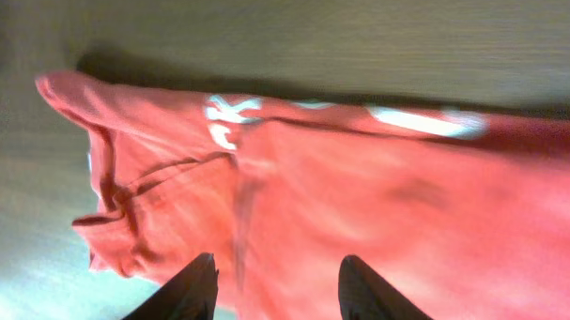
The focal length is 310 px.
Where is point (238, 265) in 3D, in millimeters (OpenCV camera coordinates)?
(-37, 83, 241)

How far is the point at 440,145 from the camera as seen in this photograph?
168mm

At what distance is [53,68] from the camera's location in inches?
12.00

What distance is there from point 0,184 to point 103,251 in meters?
0.257

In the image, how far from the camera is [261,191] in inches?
8.36

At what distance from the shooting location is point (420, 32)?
0.569ft

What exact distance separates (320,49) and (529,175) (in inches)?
5.28

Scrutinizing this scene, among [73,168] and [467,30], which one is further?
[73,168]

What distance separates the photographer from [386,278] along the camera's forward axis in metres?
0.190

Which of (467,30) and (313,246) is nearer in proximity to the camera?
(467,30)

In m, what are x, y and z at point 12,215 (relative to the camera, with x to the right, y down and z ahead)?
(-0.373, 0.076, 0.404)

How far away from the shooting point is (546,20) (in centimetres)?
15.2

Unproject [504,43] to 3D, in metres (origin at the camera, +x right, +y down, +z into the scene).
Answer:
(0.115, -0.061, 0.160)

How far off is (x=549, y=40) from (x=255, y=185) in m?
0.180

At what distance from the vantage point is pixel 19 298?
451mm

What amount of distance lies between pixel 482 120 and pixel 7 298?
2.174ft

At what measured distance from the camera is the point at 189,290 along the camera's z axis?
7.2cm

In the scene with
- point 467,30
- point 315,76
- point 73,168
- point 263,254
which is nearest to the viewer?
point 467,30

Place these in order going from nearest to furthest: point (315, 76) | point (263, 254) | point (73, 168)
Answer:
point (315, 76) → point (263, 254) → point (73, 168)

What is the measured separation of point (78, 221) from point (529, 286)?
12.58 inches

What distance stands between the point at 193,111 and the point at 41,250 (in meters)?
0.351

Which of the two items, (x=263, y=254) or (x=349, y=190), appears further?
(x=263, y=254)

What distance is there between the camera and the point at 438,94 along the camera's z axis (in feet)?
0.581
